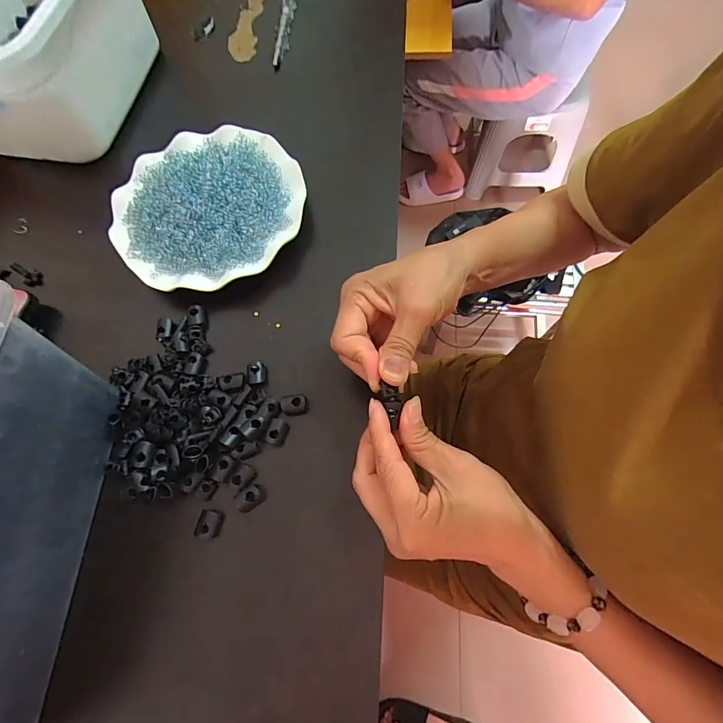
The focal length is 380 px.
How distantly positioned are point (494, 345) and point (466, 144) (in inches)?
27.28

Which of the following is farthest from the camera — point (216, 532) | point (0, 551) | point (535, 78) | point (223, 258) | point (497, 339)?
point (497, 339)

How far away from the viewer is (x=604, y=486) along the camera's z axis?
0.216 m

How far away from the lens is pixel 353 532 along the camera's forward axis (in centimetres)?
28.3

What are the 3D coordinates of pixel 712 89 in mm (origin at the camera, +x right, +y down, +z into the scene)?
(202, -157, 221)

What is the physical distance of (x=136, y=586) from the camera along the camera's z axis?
29.0 centimetres

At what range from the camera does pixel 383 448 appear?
238mm

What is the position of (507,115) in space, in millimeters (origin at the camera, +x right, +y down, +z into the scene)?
(360, -606, 947)

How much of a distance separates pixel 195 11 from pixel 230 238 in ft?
1.195

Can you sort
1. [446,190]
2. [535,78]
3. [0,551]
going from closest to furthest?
1. [0,551]
2. [535,78]
3. [446,190]

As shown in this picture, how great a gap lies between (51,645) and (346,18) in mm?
673

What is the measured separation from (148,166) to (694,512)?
0.488m

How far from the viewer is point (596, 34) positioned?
2.510 ft

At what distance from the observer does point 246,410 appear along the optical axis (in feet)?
1.028

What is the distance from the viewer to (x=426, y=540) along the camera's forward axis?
0.712 feet

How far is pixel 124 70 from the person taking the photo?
1.365 feet

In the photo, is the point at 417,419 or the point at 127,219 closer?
the point at 417,419

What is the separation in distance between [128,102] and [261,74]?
15.3 cm

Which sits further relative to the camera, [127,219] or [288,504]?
[127,219]

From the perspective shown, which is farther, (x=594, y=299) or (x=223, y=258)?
(x=223, y=258)

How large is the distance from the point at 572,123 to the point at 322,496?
45.99 inches

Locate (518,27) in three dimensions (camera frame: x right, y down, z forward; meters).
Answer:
(0.324, -0.691, 0.795)

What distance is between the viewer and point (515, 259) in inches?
12.91
